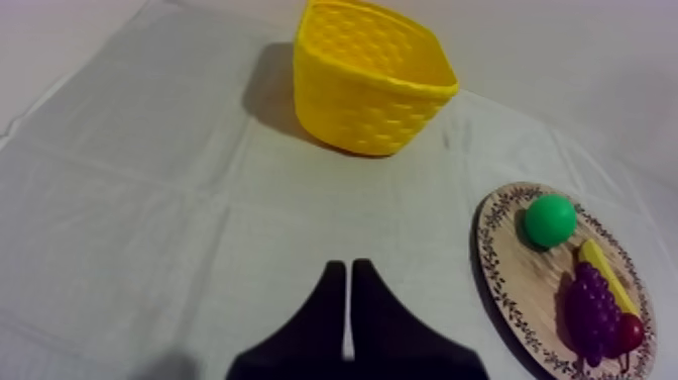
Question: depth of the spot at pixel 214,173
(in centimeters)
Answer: Around 37.6 centimeters.

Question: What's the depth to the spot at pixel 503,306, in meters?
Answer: Around 0.351 meters.

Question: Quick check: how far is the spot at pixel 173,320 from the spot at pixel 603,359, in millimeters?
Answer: Around 441 millimeters.

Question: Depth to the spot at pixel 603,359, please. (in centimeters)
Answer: Around 33.7 centimeters.

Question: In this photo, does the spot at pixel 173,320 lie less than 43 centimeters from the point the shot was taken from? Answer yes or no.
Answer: Yes.

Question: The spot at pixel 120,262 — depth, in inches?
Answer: Around 11.0 inches.

